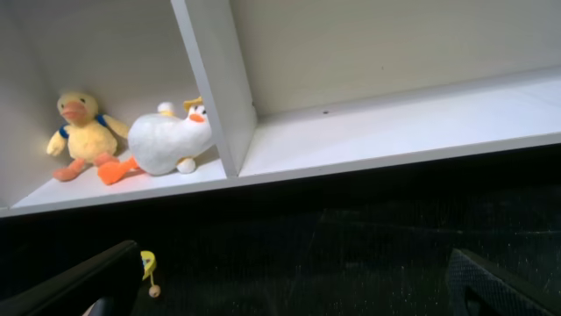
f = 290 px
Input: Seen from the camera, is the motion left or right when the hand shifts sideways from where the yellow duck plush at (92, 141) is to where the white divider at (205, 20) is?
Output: Right.
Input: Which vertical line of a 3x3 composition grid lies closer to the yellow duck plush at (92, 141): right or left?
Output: Left.
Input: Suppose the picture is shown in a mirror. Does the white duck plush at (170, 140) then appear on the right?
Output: Yes.
